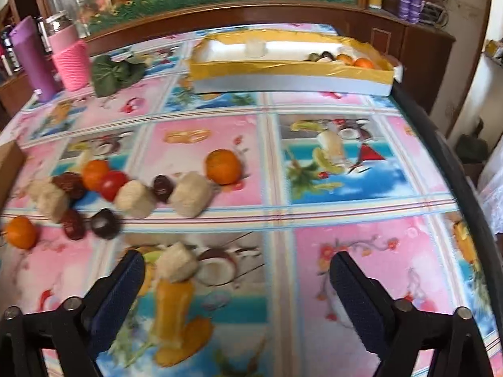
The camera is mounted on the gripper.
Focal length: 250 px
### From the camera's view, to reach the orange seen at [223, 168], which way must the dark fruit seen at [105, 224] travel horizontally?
Right

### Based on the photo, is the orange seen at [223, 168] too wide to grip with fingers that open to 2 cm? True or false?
True

